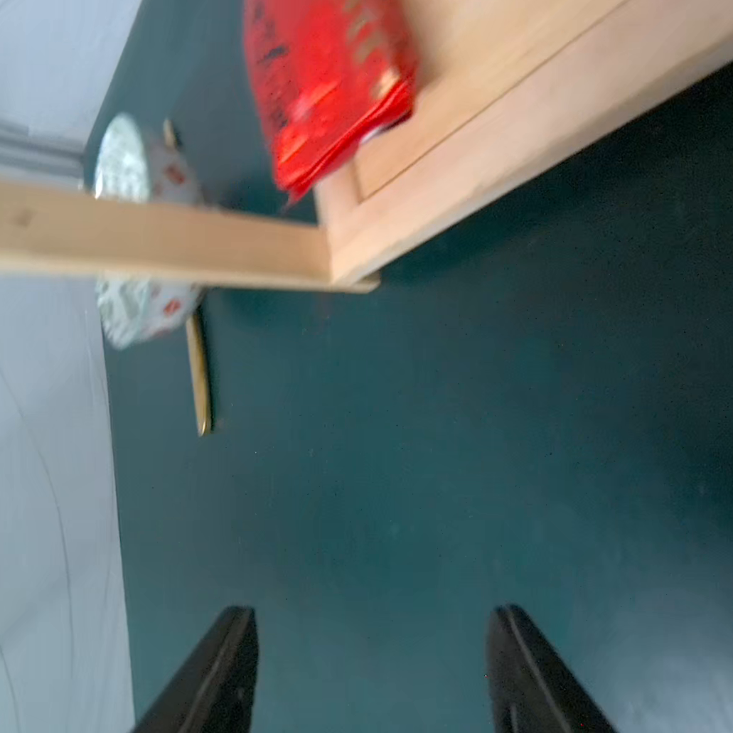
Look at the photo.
How far forward, along the gripper's axis, is the red bag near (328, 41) from the tips of the jaws (cm)? 10.2
The red bag: lateral and vertical shift needed to align the TCP (cm)? Use signs: + is right and down. -1.0, -10.5
